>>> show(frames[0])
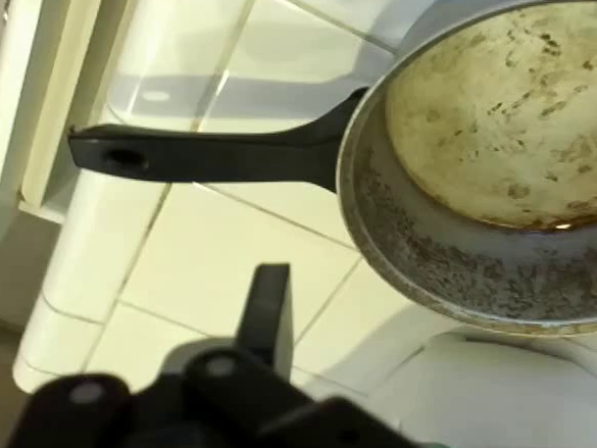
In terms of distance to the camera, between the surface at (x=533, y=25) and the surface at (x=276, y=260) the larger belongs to the surface at (x=276, y=260).
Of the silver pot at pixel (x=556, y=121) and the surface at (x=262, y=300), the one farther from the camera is the silver pot at pixel (x=556, y=121).
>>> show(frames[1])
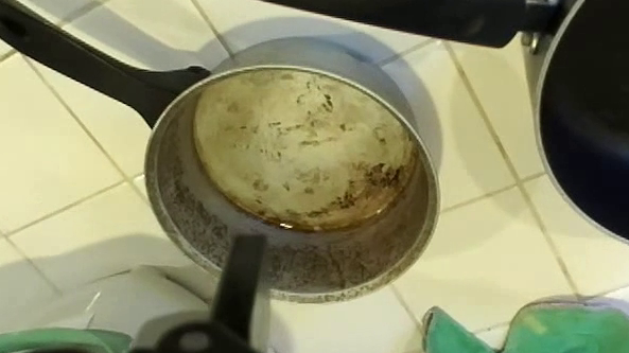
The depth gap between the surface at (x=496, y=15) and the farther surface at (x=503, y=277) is 21.3 cm.
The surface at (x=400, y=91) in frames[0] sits 31.7 cm from the camera.
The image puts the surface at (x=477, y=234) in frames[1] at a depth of 51.3 cm.
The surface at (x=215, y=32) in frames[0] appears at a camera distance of 31.4 cm.
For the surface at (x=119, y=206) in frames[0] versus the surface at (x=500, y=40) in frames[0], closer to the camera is the surface at (x=500, y=40) in frames[0].
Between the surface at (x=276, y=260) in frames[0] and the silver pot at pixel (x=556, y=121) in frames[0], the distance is 16.7 cm.
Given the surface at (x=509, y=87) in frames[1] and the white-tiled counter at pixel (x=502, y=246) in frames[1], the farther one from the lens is the white-tiled counter at pixel (x=502, y=246) in frames[1].
